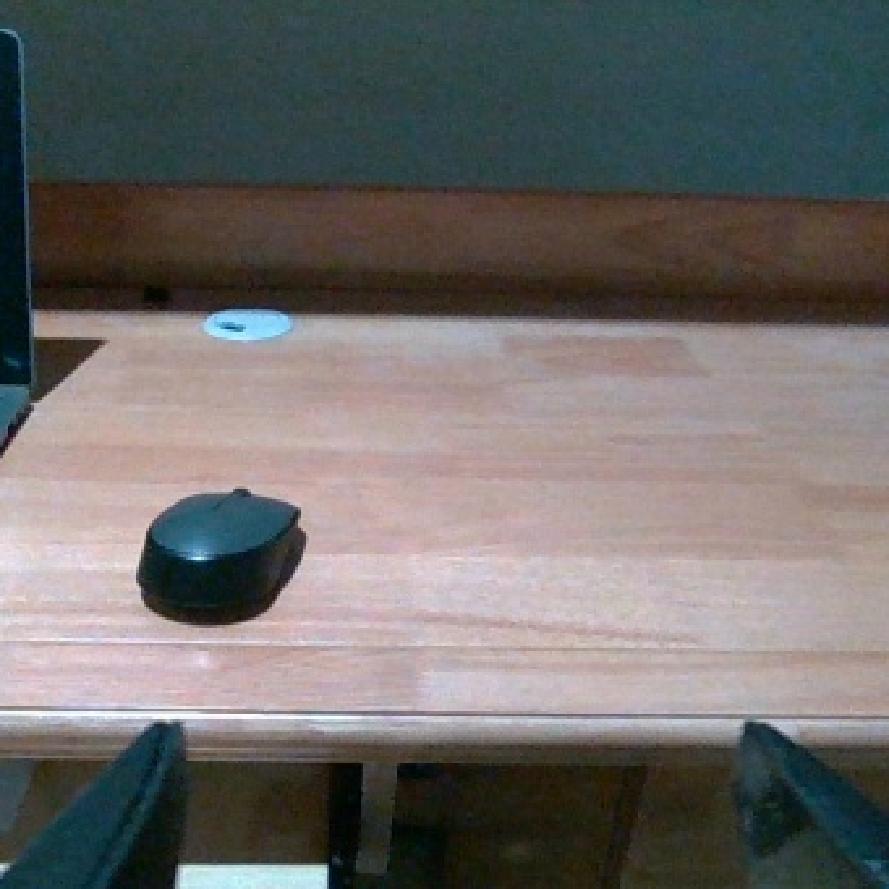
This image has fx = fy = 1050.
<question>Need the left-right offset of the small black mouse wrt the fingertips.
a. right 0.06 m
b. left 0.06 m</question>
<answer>b.</answer>
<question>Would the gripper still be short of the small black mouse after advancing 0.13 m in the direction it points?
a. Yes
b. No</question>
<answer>a.</answer>
